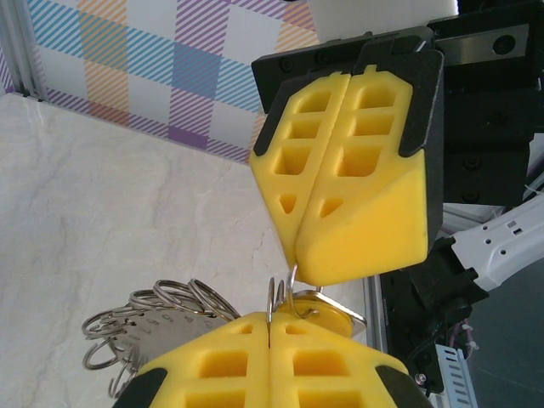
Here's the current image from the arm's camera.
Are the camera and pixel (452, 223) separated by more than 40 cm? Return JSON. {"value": true}
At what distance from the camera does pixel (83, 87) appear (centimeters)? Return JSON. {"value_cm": 68.2}
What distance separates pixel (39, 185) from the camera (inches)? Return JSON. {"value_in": 19.6}
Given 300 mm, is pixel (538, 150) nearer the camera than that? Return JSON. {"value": false}
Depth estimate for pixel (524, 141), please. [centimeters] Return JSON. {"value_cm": 11.5}
